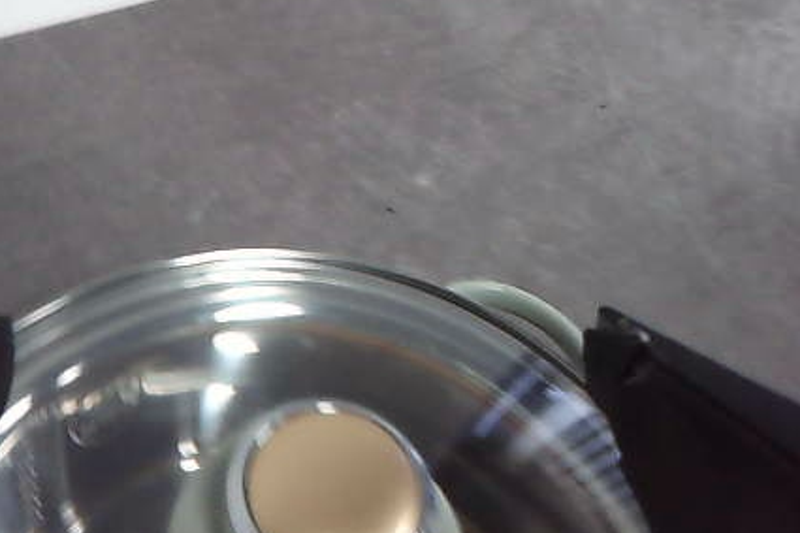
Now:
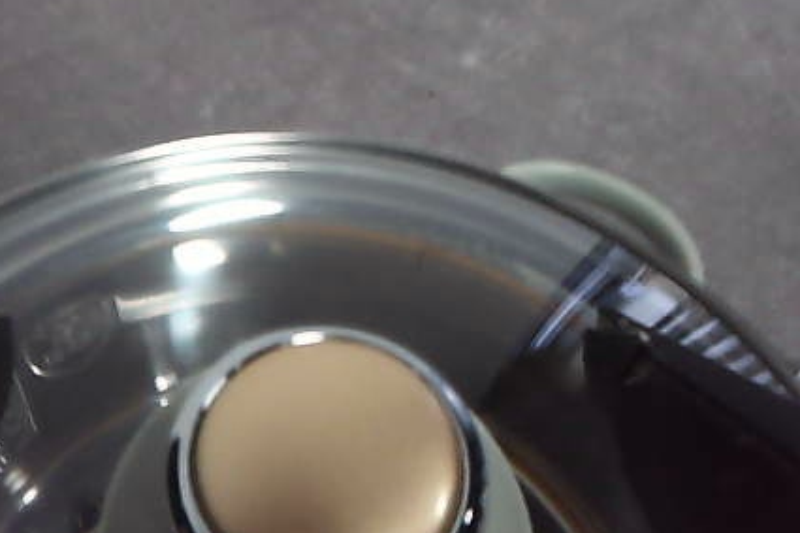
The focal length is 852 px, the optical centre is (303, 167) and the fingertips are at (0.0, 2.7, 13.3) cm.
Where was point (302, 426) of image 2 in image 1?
[318, 465]
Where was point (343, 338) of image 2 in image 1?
[346, 409]
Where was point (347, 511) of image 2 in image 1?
[347, 523]
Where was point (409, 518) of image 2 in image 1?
[387, 530]
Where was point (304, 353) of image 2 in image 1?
[320, 417]
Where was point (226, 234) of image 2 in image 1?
[236, 329]
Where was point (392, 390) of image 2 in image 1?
[378, 447]
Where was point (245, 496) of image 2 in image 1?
[280, 508]
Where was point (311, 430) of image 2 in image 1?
[324, 468]
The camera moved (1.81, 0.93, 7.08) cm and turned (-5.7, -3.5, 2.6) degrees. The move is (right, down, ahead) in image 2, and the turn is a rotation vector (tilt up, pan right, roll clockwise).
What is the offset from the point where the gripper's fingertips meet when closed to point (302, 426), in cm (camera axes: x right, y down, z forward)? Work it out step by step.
Same point in image 1: (318, 465)
Lens distortion: small
Corrected for the turn = (318, 465) rotated by (5.7, 3.5, -2.6) degrees = (380, 371)
Disparity in x = 380 - 302 = 78 px
Pixels from centre = 380 - 303 = 77 px
Depth = (focal length · move right - pixels from centre · move ahead) / disparity = (852 · 1.81 - 77 · 7.08) / 78 = (1542.12 - 545.16) / 78 = 996.96 / 78 = 12.8 cm
Right of the camera = (x - centre x) · depth / focal length = (302 - 303) · 12.8 / 852 = 0.0 cm
Down from the camera = (y - centre y) · depth / focal length = (426 - 167) · 12.8 / 852 = 3.9 cm
Offset = (right, down, depth) - fingertips = (0.0, 3.9, 12.8) - (0.0, 2.7, 13.3) = (0.0, 1.2, -0.5) cm
Between the fingers? yes
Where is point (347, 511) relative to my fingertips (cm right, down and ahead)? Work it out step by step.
Same point in image 1: (347, 523)
Lens distortion: small
Corrected for the turn = (347, 523) rotated by (5.7, 3.5, -2.6) degrees = (411, 425)
Disparity in y = 425 - 511 = -86 px
Pixels from centre = 425 - 167 = 258 px
Depth = (focal length · move down - pixels from centre · move ahead) / disparity = (852 · 0.93 - 258 · 7.08) / (-86) = (792.36 - 1826.64) / (-86) = -1034.28 / (-86) = 12.0 cm
Right of the camera = (x - centre x) · depth / focal length = (347 - 303) · 12.0 / 852 = 0.6 cm
Down from the camera = (y - centre y) · depth / focal length = (511 - 167) · 12.0 / 852 = 4.8 cm
Offset = (right, down, depth) - fingertips = (0.6, 4.8, 12.0) - (0.0, 2.7, 13.3) = (0.6, 2.1, -1.3) cm
Between the fingers? maybe
